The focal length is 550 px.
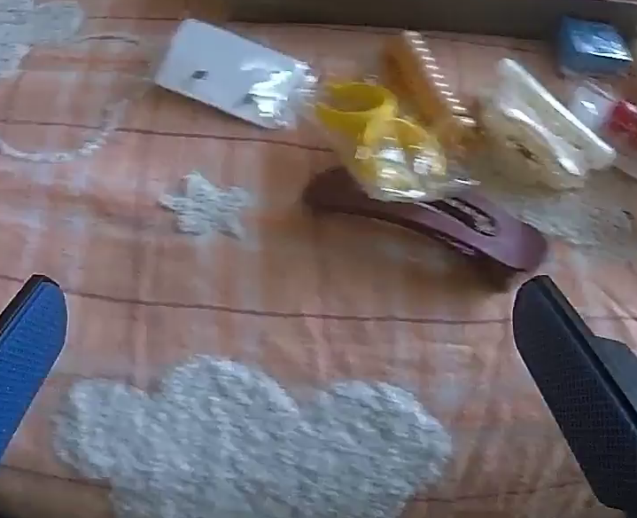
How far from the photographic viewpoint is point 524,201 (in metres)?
0.251

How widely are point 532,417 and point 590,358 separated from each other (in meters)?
0.143

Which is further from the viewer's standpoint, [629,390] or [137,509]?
[137,509]

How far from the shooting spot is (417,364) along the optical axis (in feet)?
0.708

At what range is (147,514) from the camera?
0.647 ft

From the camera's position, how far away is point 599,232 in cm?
24.7

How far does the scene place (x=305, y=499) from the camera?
205 mm

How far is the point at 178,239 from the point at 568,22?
0.243 meters

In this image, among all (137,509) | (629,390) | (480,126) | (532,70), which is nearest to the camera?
(629,390)

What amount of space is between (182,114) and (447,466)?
0.197 metres

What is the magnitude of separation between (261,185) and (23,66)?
14.9cm

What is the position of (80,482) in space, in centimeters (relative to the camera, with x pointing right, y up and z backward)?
(-9.1, -9.4, -19.2)

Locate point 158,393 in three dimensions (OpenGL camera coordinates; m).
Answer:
(-0.060, -0.054, -0.202)

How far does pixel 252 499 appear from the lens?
0.664ft

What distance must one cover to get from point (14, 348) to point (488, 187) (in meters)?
0.218

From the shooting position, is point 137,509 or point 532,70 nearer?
point 137,509

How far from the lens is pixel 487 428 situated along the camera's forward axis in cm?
21.2

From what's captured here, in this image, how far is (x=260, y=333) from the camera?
21.3 centimetres

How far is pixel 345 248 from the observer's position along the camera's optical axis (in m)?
0.230

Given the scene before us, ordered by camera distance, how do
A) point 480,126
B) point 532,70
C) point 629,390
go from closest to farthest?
point 629,390, point 480,126, point 532,70

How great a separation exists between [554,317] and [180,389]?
0.147m

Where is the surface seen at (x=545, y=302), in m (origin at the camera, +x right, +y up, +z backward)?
(0.045, -0.010, -0.104)

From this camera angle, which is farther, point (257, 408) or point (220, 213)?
point (220, 213)
